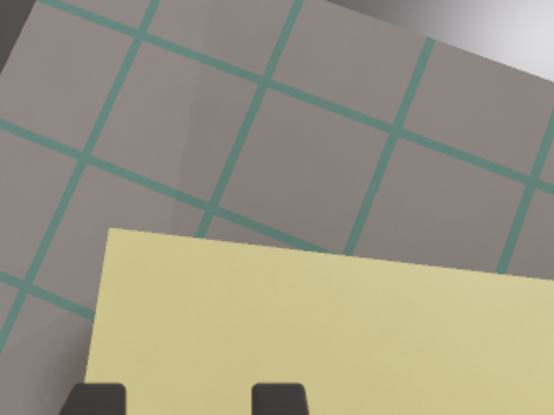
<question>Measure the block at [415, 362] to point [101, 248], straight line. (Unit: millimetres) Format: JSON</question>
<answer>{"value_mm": 113}</answer>
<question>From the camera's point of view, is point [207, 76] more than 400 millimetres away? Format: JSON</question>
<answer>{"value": false}</answer>
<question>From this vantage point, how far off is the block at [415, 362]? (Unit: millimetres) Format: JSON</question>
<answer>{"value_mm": 166}</answer>
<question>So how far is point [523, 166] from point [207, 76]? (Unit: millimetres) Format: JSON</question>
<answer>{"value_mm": 100}</answer>
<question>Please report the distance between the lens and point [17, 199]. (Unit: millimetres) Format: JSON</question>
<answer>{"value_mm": 245}</answer>
